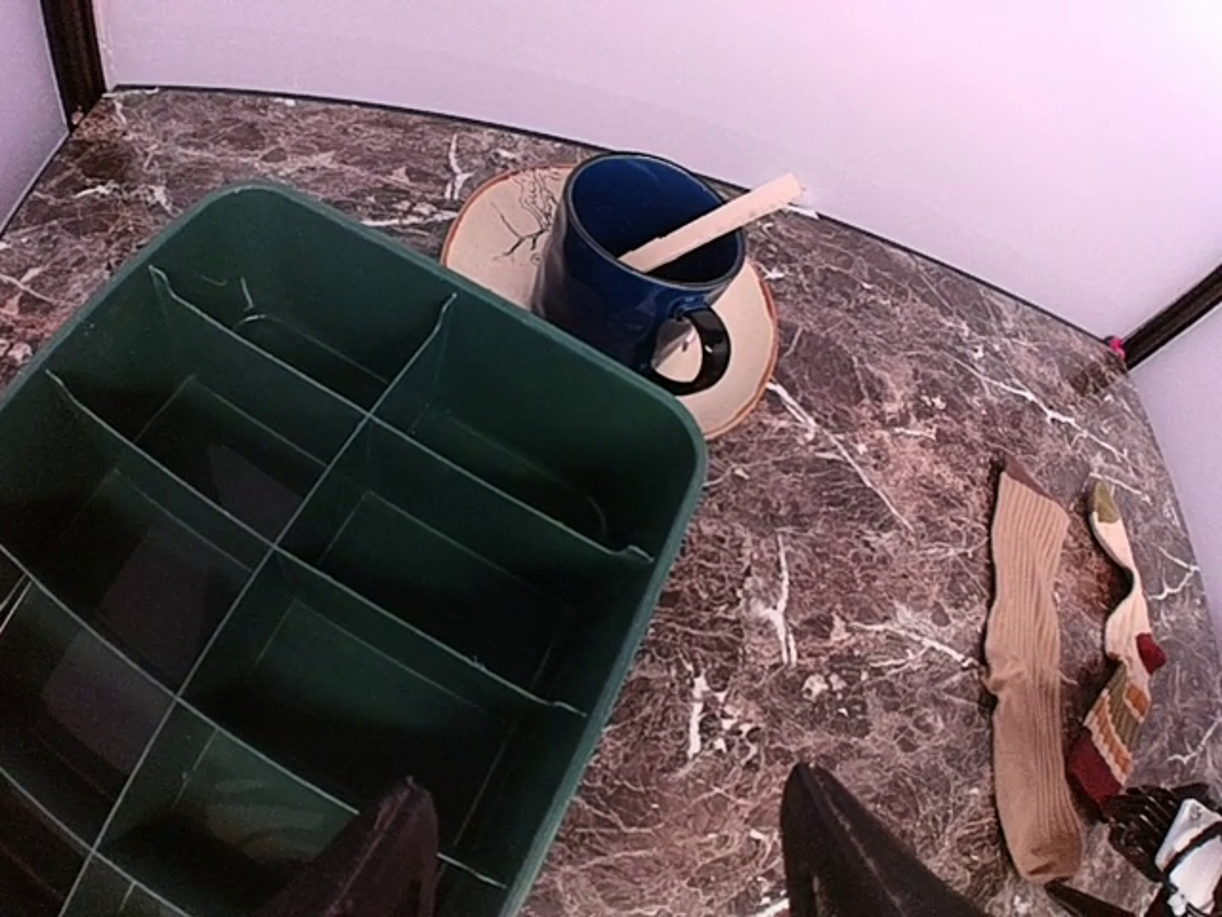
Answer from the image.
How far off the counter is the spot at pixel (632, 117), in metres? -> 0.022
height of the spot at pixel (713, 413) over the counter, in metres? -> 0.022
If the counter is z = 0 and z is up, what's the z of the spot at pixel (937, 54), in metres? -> 0.171
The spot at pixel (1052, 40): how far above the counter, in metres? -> 0.239
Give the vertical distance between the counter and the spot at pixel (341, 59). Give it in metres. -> 0.022
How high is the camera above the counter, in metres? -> 0.277
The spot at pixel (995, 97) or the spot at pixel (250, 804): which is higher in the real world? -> spot at pixel (995, 97)
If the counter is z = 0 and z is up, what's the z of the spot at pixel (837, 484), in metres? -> 0.000
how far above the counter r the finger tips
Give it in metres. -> 0.179
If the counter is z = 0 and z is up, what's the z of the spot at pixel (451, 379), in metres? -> 0.028
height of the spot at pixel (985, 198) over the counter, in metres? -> 0.074
